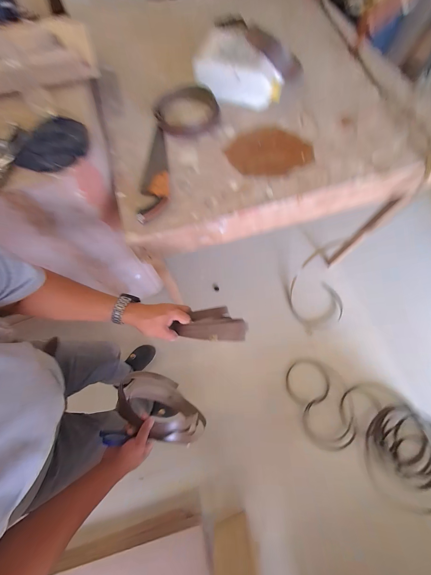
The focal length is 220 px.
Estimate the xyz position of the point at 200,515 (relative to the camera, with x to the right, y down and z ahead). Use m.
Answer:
(-0.063, 0.973, 0.923)

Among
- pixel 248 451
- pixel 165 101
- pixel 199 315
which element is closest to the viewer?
pixel 199 315

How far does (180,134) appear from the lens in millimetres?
666

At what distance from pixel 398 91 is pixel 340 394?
1.248 m

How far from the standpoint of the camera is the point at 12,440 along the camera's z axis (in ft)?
0.796

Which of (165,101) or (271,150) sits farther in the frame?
(165,101)

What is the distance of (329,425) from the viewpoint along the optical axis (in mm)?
1046

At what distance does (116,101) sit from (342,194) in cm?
79.4

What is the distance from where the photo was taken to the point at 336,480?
1025mm

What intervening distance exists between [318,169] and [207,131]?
350 mm

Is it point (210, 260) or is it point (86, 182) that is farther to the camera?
point (210, 260)

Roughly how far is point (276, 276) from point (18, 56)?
45.73 inches

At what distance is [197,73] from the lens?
0.726m

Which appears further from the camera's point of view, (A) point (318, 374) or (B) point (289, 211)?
(A) point (318, 374)

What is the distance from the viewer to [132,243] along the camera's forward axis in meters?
0.560

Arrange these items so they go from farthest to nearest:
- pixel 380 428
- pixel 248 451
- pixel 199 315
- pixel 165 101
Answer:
pixel 380 428
pixel 248 451
pixel 165 101
pixel 199 315

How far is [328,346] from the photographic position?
1200mm

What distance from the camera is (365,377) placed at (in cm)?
115.0

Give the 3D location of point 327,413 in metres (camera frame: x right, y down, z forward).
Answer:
(0.552, 0.621, 1.070)

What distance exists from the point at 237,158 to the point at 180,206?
23.6cm

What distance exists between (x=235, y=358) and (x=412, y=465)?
37.02 inches

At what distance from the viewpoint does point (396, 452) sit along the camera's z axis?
1033 millimetres

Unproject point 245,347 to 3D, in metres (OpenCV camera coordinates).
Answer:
(0.163, 0.329, 1.193)
